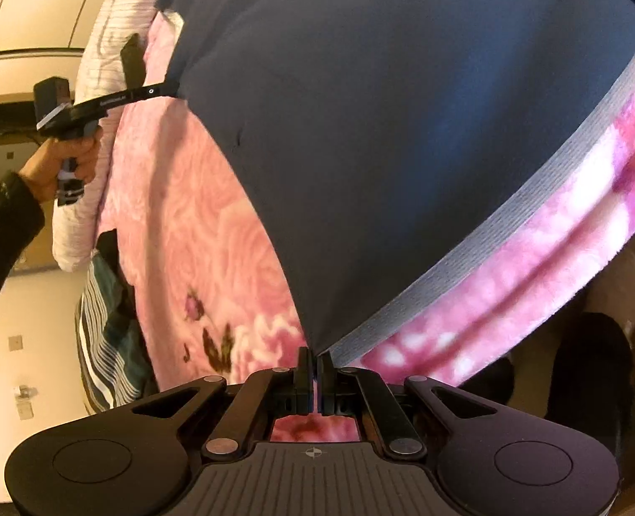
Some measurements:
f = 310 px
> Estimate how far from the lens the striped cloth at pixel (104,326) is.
around 499 millimetres
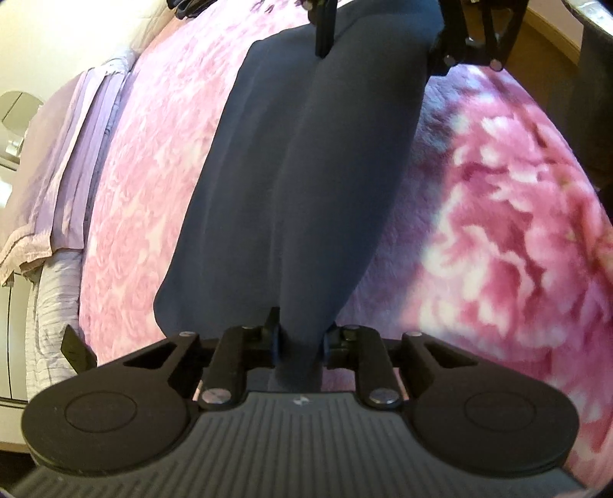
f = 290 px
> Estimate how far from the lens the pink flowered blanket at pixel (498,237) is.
around 120 millimetres
